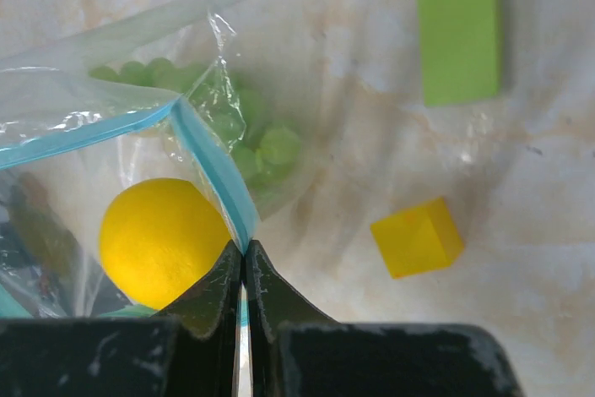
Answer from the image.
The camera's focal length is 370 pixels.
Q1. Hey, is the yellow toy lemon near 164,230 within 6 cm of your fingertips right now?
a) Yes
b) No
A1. a

